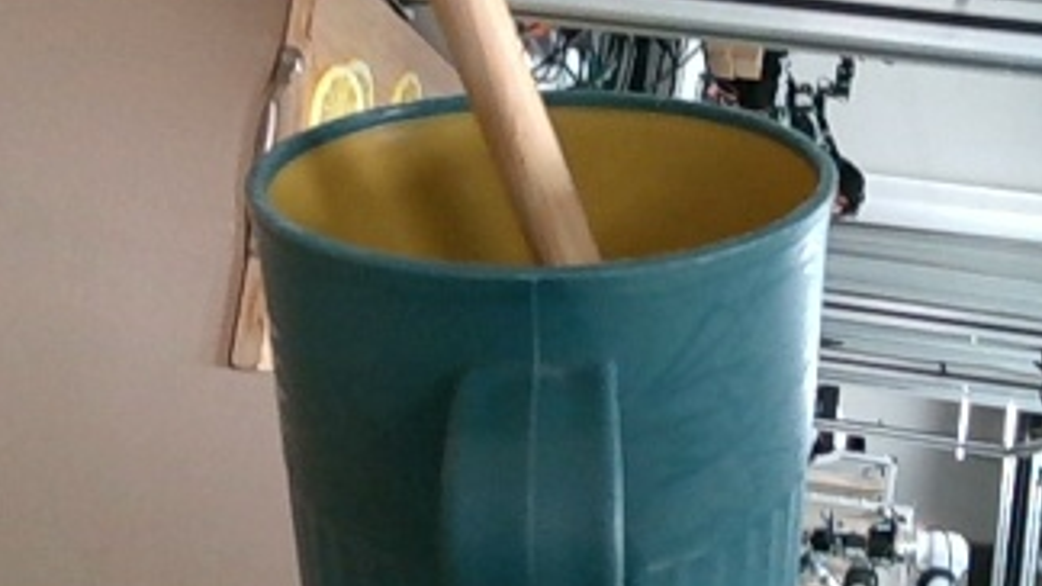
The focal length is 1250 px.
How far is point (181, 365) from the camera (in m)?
0.63
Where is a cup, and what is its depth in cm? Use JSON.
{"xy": [538, 458], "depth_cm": 12.6}
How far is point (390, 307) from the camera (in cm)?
13.8
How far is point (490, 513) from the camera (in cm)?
12.2
